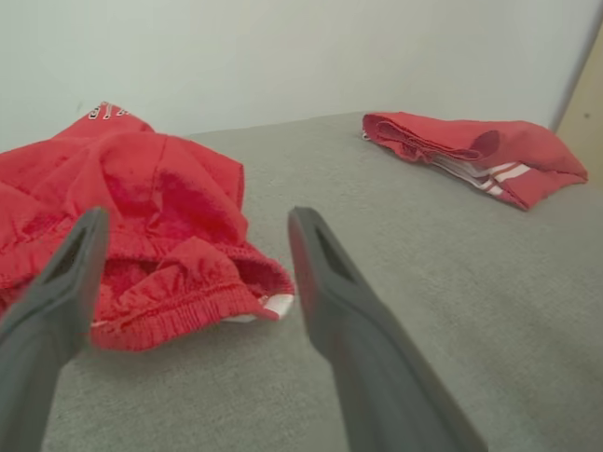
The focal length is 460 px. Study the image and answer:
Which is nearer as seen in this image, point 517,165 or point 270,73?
point 517,165

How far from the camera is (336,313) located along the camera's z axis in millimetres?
86

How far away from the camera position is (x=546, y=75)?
3.789ft

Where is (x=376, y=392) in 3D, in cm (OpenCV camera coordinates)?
(1.1, 2.5, 7.4)

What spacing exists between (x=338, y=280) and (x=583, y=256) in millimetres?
391

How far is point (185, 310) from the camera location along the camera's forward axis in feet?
0.670

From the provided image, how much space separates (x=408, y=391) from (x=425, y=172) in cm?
44.2

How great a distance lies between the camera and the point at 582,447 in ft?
0.866

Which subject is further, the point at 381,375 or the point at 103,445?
the point at 103,445

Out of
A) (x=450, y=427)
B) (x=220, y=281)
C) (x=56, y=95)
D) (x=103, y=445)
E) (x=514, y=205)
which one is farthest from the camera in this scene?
(x=56, y=95)

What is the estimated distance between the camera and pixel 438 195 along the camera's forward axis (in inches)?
17.83

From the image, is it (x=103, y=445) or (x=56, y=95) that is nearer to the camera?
(x=103, y=445)

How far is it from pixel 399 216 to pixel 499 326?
118 millimetres

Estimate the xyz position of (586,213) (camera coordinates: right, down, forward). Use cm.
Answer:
(26.1, -1.2, 48.9)

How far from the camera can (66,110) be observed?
0.536m

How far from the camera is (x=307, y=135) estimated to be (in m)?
0.531

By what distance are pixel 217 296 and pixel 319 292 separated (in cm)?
13.2

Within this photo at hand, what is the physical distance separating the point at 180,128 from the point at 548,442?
0.553m

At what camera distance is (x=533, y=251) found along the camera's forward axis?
0.404 metres

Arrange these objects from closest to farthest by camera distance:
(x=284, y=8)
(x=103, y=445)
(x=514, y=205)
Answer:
1. (x=103, y=445)
2. (x=514, y=205)
3. (x=284, y=8)

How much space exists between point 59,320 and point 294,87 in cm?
72.1

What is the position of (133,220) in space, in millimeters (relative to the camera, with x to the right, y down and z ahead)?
(-92, -3, 241)

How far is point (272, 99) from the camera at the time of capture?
2.420 ft
